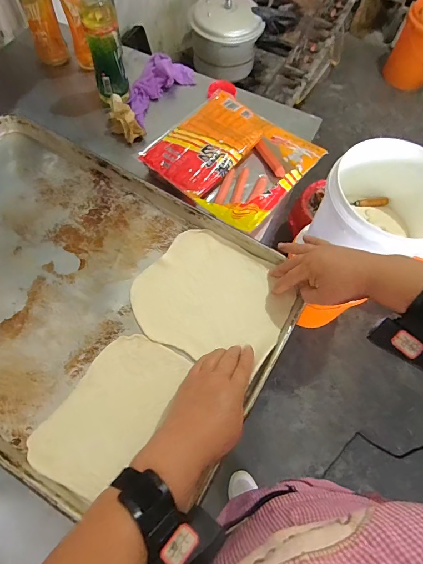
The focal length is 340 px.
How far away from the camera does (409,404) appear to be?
1201mm

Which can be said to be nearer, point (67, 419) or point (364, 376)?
point (67, 419)

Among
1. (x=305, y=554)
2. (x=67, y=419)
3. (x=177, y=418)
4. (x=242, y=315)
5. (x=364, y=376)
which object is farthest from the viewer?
(x=364, y=376)

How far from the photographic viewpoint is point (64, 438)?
0.403 meters

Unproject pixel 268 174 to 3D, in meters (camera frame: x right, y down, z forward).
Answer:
(0.117, -0.223, 0.707)

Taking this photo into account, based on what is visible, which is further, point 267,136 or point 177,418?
point 267,136

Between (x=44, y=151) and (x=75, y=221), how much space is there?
0.155 metres

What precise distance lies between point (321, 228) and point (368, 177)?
0.808 ft

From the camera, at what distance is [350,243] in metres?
0.800

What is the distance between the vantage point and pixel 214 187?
2.155 feet

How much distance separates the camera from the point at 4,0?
833mm

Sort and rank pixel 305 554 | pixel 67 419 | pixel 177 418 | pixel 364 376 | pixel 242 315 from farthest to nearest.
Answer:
pixel 364 376 → pixel 242 315 → pixel 67 419 → pixel 177 418 → pixel 305 554

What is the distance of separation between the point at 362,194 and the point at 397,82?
1435 mm

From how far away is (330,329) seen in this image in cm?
140.2

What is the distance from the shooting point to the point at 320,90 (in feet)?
6.883

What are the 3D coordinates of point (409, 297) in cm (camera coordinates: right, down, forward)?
(20.9, 1.6, 36.1)

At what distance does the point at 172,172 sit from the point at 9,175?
279 millimetres

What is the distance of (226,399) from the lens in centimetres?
36.8

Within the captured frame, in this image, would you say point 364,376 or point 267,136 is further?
point 364,376

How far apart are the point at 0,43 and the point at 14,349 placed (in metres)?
0.866

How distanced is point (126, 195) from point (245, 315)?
27.8 centimetres

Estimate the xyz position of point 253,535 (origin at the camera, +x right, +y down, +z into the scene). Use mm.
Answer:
(43, 260, 348)

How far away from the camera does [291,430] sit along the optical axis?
1267 millimetres
